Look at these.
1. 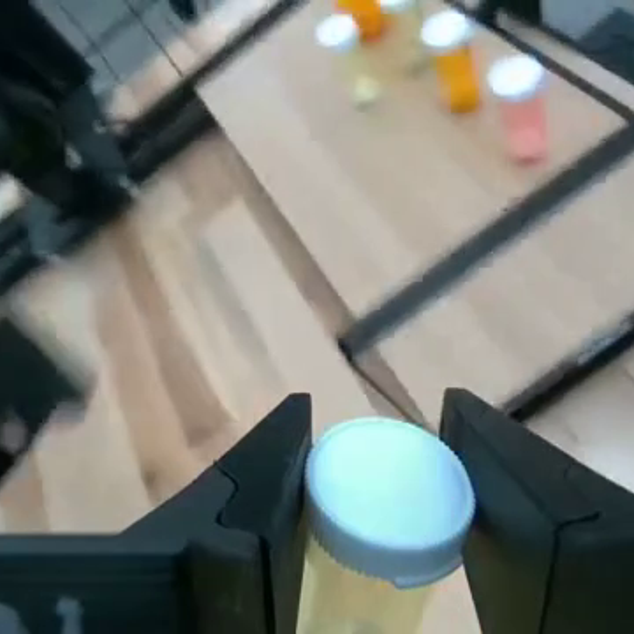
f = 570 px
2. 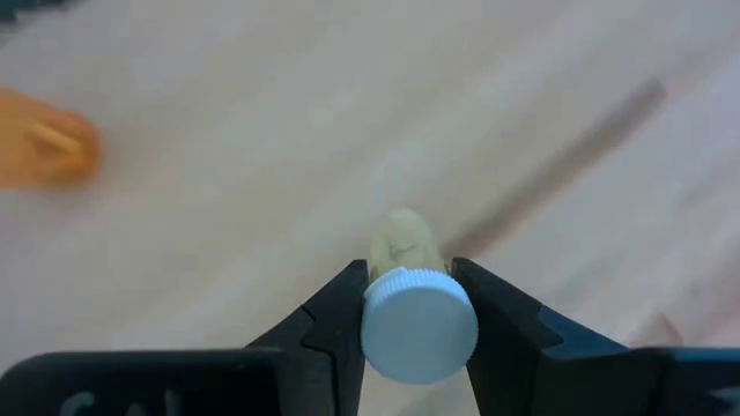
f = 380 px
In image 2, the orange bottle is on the left.
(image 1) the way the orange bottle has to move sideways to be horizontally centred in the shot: left.
